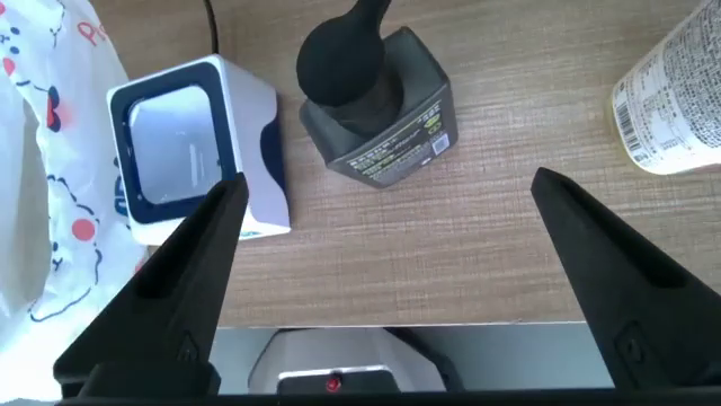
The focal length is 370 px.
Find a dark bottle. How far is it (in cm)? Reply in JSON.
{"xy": [376, 111], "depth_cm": 13.9}
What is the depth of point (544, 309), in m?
0.230
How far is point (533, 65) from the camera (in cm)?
23.8
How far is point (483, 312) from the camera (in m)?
0.240
